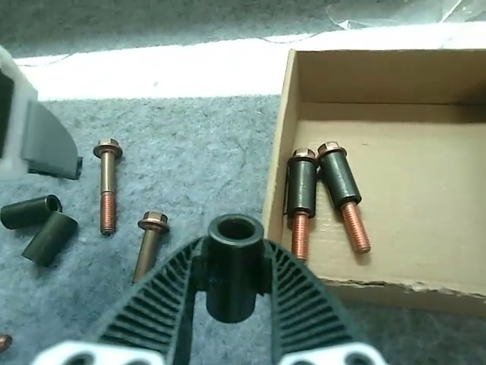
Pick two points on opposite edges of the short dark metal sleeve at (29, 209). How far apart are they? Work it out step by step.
Physical size ~ 1.8 cm
Edges: (27, 199), (34, 225)
Apparent size = sqrt((34 - 27)**2 + (225 - 199)**2) = 27 px
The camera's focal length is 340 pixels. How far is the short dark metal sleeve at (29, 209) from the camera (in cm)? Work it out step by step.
Depth = focal length * physical size / apparent size = 340 * 1.8 / 27 = 22.7 cm
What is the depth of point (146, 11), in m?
0.377
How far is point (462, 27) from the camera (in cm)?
29.9
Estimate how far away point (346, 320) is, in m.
0.086
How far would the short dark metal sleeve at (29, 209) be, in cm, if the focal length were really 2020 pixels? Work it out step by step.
Depth = focal length * physical size / apparent size = 2020 * 1.8 / 27 = 134.7 cm
